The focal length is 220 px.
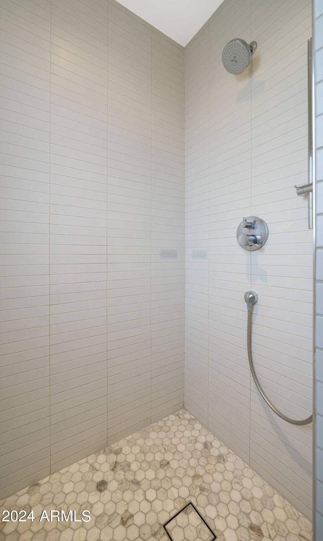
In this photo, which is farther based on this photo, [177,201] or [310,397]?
[177,201]

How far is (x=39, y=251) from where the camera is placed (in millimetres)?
1101

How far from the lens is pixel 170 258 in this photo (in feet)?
5.15

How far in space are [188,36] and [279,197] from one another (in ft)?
4.62

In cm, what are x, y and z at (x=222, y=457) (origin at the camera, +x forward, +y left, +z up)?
(123, -34, -106)

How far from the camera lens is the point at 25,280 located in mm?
1071

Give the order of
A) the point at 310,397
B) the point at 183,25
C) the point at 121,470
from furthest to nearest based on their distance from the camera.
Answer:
the point at 183,25, the point at 121,470, the point at 310,397

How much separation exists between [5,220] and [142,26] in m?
1.50

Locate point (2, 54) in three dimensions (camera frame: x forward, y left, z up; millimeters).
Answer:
(996, 729, 989)

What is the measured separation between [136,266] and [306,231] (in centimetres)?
93

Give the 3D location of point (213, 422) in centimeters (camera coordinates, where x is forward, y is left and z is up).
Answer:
(140, -34, -98)

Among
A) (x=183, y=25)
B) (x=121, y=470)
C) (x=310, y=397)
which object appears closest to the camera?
(x=310, y=397)

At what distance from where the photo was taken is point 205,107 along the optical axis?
1.42 metres

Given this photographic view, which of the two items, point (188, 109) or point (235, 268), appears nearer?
point (235, 268)

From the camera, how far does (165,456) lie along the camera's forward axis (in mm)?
1238

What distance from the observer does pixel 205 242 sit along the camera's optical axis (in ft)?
4.79

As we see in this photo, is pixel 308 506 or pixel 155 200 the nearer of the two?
pixel 308 506

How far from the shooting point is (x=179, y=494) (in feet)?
3.42

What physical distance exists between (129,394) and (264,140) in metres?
1.64

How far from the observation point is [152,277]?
1.49 meters

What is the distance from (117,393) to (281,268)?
1185 mm

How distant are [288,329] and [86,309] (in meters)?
1.04

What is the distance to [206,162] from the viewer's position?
1.44m
